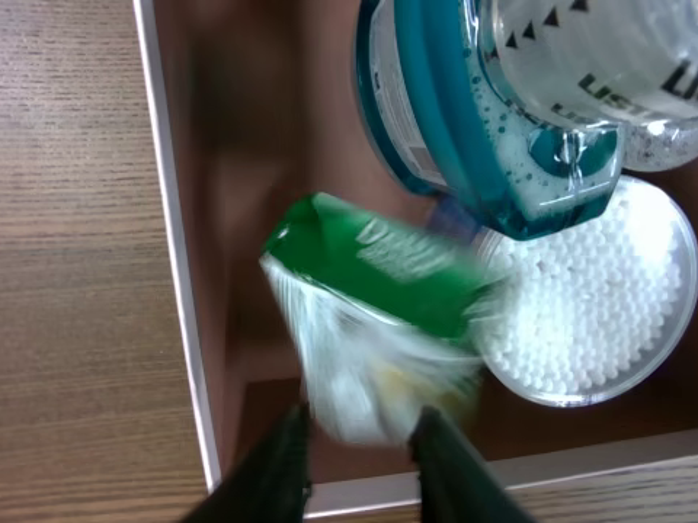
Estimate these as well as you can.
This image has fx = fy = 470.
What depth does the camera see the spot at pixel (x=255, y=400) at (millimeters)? 218 mm
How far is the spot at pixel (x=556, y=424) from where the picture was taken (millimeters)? 180 mm
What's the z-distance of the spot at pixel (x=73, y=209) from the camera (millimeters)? 208 mm
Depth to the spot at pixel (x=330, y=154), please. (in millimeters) 212 mm
